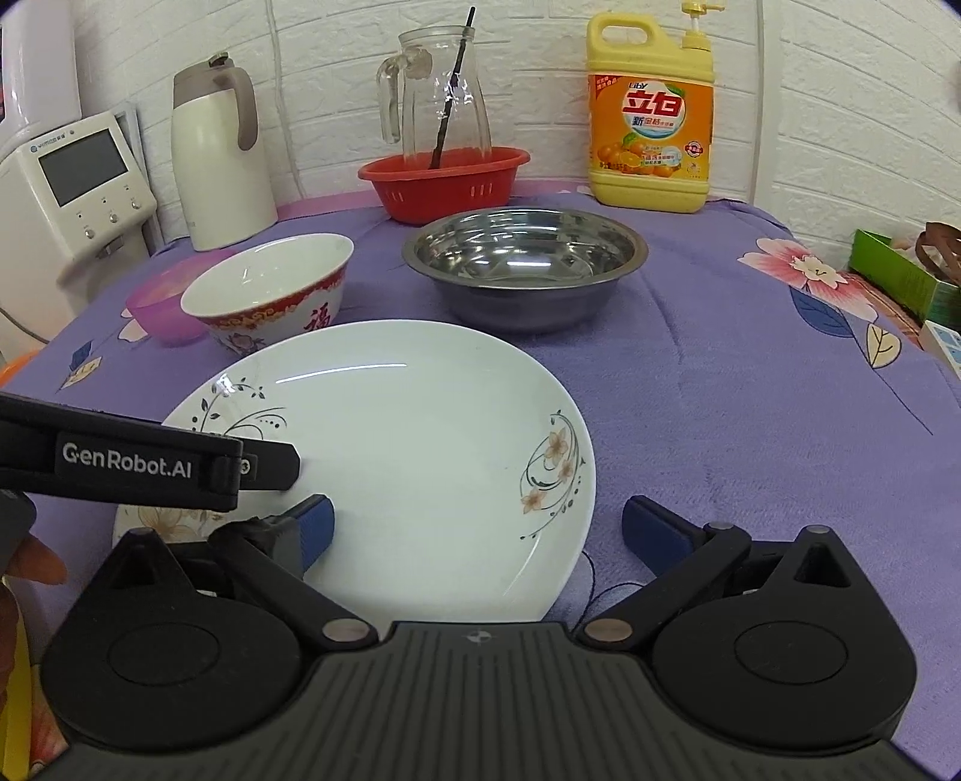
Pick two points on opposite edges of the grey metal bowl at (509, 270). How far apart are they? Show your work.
True span ≈ 11.2 cm
Opposite edges: (415, 270), (633, 270)
Span in the image = 633 - 415 = 218 px
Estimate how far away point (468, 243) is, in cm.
29.1
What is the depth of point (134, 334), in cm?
31.2
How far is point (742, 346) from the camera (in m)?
0.230
